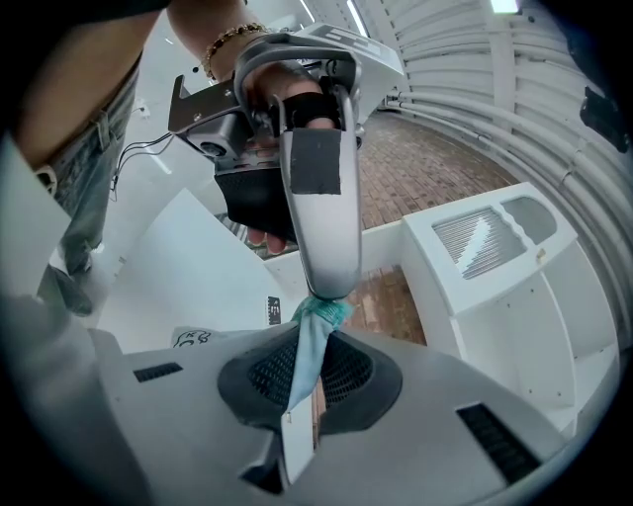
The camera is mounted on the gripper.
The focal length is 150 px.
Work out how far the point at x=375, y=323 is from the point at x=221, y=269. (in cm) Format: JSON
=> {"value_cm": 58.3}
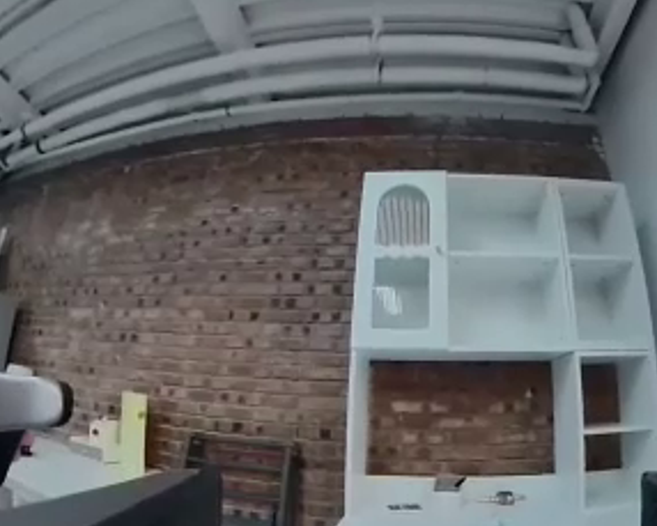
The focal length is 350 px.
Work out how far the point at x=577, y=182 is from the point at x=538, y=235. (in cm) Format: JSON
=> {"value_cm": 25.8}
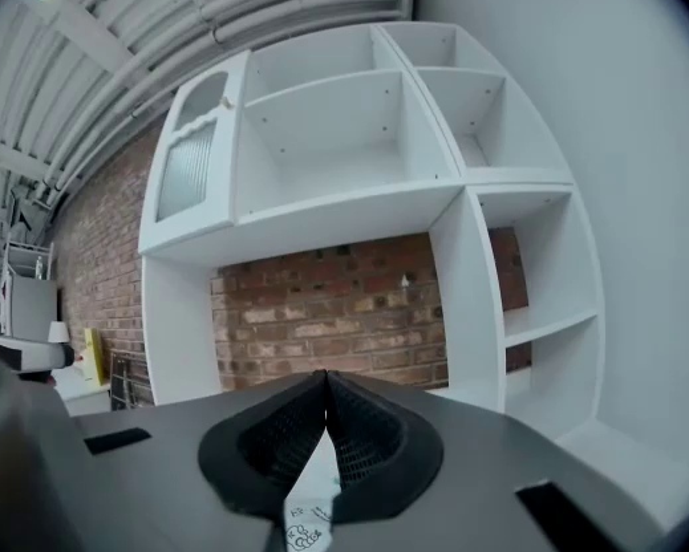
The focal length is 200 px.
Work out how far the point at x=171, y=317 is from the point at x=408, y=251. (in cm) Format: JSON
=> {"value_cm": 69.1}
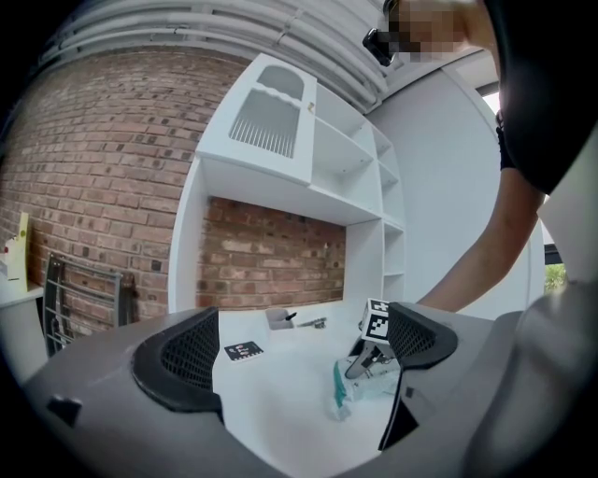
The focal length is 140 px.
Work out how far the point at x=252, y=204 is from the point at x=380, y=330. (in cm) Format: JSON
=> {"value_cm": 63.2}
